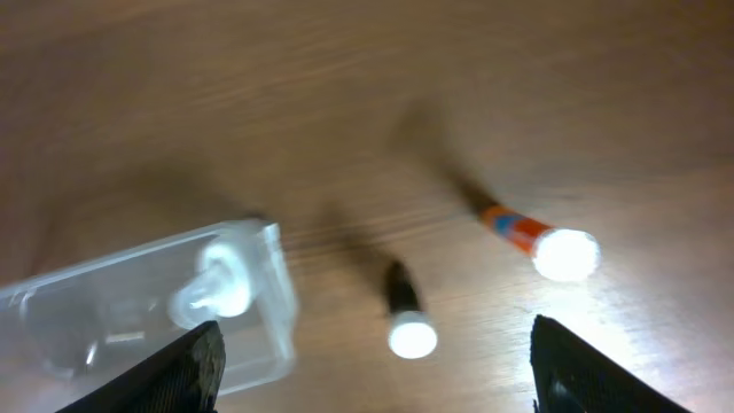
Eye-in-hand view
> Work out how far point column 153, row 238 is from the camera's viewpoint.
~15.0 in.
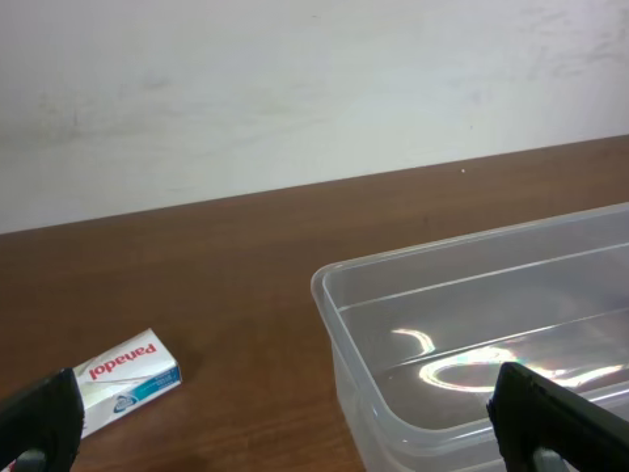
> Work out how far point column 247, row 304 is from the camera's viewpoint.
~15.6 in.
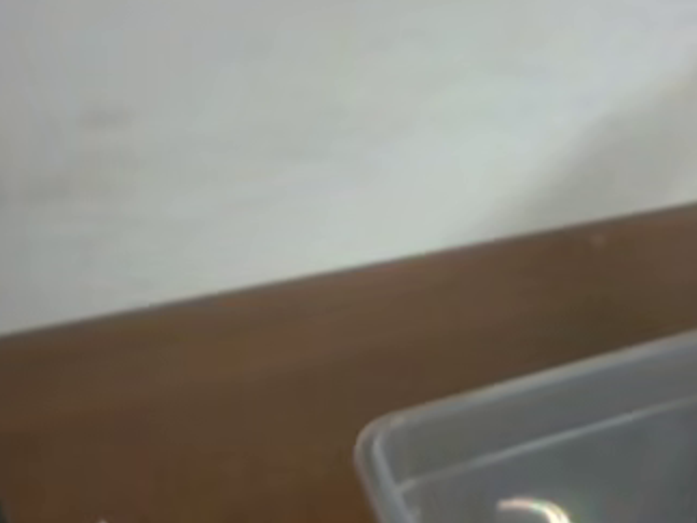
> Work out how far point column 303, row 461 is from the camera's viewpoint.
~16.2 in.
